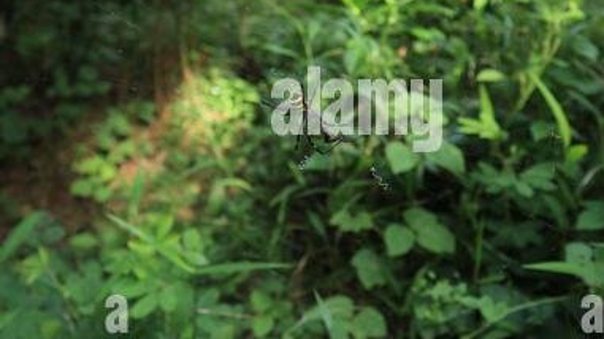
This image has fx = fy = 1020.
> How broad is the green leaf located at (240, 268)?
1.3 cm
> Where along the depth axis is the green leaf located at (240, 268), counting from the camera?
A. 118.0 cm
B. 71.4 cm
A
